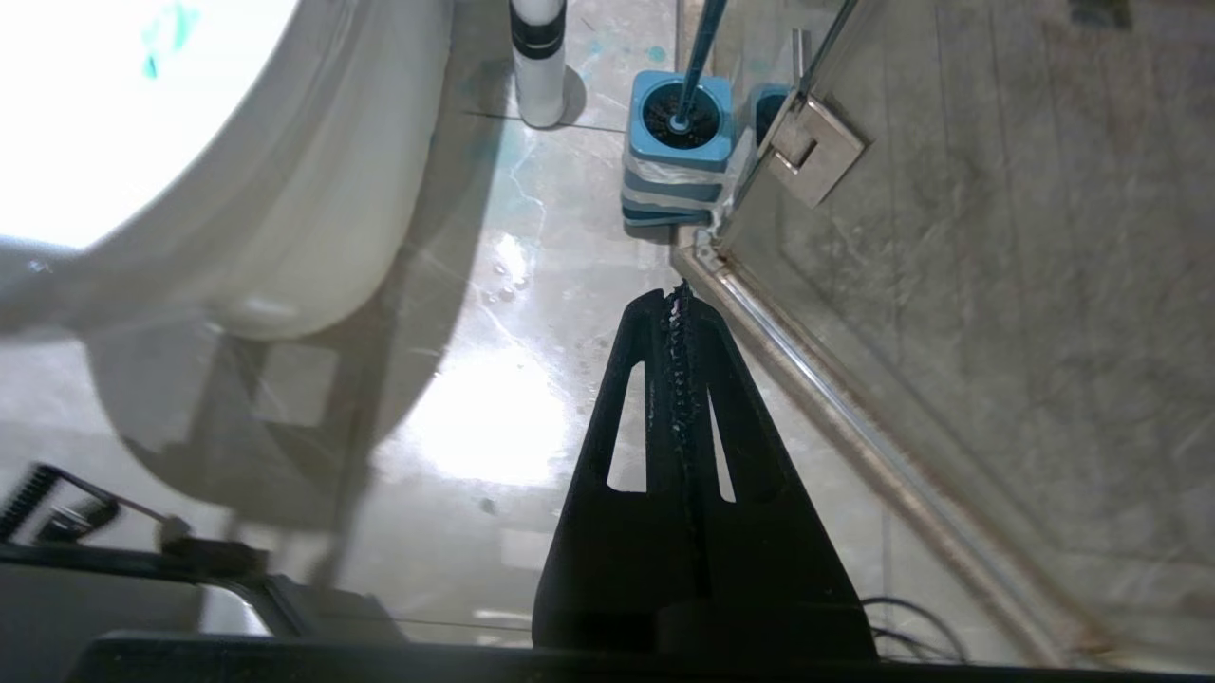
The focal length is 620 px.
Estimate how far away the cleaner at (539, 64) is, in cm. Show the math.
Actual span ≈ 5.6 cm
Edges: (514, 64), (565, 64)
Span in the image = 565 - 514 = 51 px
Depth = focal length * actual span / span in the image = 620 * 5.6 / 51 = 68.1 cm
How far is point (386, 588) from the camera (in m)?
0.618
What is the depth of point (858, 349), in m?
0.596
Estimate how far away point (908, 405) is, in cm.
59.2
